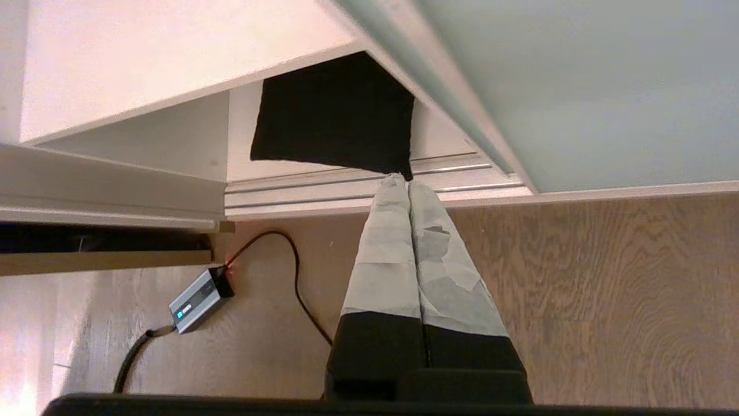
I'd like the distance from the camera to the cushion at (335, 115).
83.8 cm
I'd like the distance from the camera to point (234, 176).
106.9 cm
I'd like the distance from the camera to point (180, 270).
125.9 cm
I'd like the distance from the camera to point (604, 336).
70.5 cm
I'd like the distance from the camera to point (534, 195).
71.4 cm
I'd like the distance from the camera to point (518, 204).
79.1 cm
